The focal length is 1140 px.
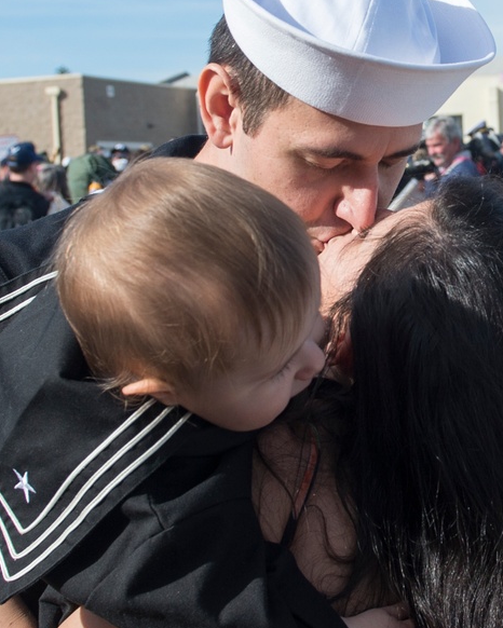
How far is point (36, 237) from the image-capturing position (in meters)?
1.72

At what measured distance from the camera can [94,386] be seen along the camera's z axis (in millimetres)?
1163

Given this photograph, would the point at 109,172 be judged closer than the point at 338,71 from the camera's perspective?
No

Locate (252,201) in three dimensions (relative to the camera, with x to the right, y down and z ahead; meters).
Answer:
(0.00, -0.11, 1.13)

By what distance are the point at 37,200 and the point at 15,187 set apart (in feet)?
0.54

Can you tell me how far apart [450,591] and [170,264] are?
0.48 meters

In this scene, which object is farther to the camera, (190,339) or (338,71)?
(338,71)

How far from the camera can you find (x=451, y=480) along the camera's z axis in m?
1.24

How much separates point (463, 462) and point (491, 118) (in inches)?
1977

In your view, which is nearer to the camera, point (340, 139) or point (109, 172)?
point (340, 139)

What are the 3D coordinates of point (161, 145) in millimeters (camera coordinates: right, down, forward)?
(-163, -305, 2048)

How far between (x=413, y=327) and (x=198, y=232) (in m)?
0.30

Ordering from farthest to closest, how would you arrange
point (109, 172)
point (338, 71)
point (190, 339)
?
point (109, 172) > point (338, 71) > point (190, 339)

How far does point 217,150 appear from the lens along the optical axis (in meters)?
2.00

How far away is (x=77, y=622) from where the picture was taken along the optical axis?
3.97ft

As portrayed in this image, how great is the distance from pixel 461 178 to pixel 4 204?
19.8 ft

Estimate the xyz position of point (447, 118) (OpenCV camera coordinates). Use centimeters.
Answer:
(146, -147, 866)

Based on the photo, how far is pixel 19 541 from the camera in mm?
1199

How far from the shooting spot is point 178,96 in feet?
135

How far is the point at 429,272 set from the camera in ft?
4.28

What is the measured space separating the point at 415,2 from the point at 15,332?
950 mm

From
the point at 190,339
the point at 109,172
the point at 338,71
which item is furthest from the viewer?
the point at 109,172

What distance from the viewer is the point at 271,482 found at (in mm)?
1257
